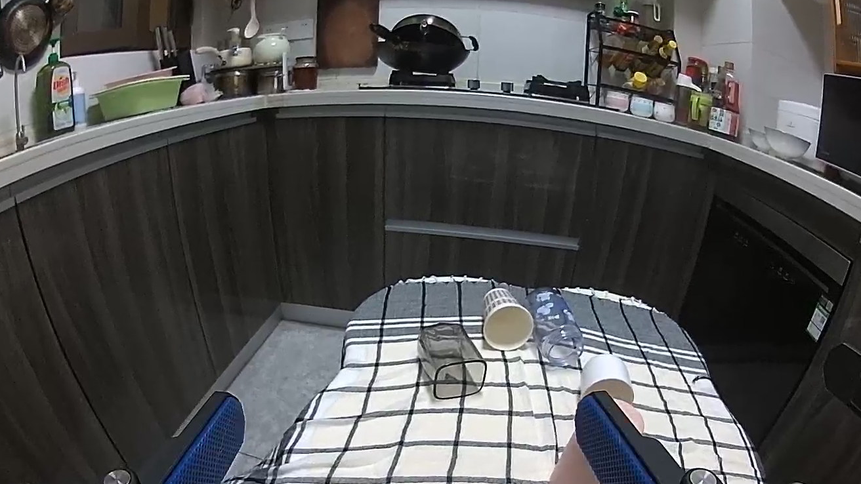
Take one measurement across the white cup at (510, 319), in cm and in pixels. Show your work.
Real span ≈ 7.2 cm
Edge pixels: (483, 319), (532, 319)
Apparent span = 532 − 483 = 49 px
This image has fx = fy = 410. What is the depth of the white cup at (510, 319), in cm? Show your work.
Depth = focal length × real span ÷ apparent span = 410 × 7.2 ÷ 49 = 60.2 cm
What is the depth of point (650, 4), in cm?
107.4
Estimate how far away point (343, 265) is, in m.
1.314
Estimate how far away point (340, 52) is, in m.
1.480
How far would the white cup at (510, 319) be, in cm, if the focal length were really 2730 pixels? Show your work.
Depth = focal length × real span ÷ apparent span = 2730 × 7.2 ÷ 49 = 401.1 cm
